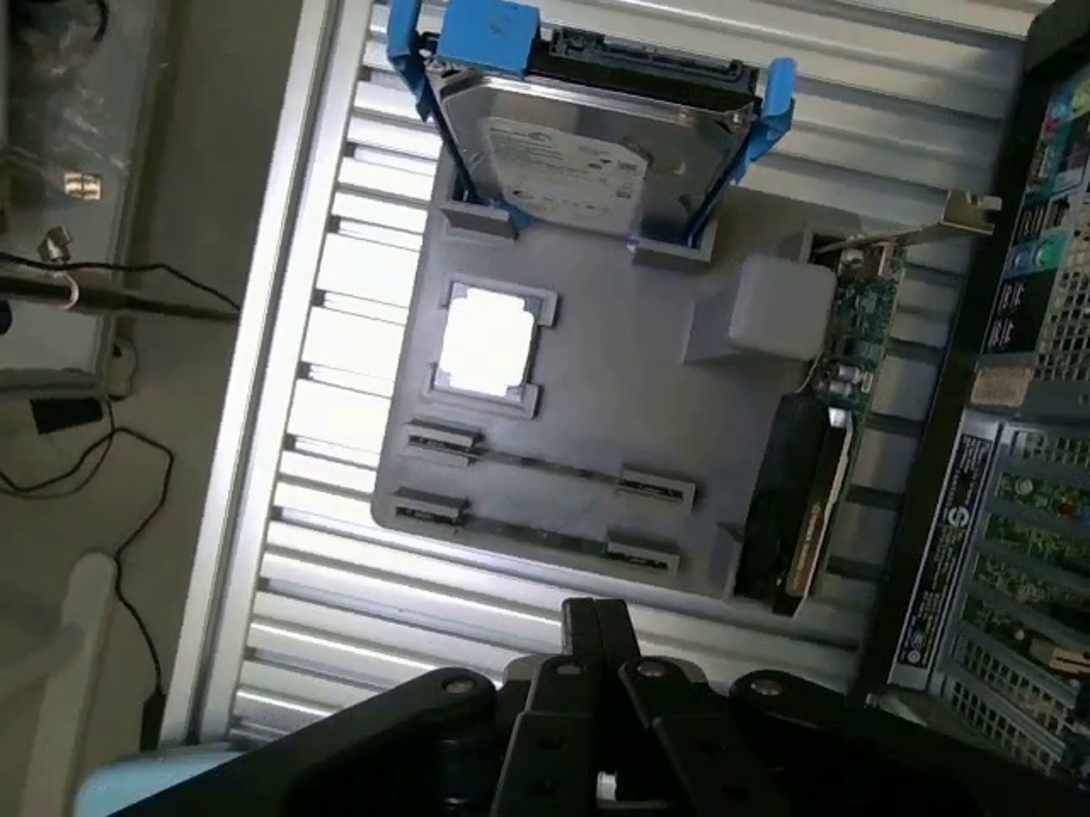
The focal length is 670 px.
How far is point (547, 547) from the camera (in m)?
0.346
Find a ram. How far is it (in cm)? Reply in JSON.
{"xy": [537, 533], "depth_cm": 34.9}
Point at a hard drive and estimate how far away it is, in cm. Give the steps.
Location: (579, 154)
Endpoints: (415, 91), (750, 161)
Apparent span = √((750 - 415)² + (161 - 91)²) = 342 px
True span ≈ 10.9 cm
Depth = focal length · true span / apparent span = 670 · 10.9 / 342 = 21.4 cm
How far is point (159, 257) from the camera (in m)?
1.236
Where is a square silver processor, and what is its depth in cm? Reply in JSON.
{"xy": [487, 341], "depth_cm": 33.2}
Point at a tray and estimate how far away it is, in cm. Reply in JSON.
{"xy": [648, 373], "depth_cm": 34.3}
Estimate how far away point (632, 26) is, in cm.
34.5
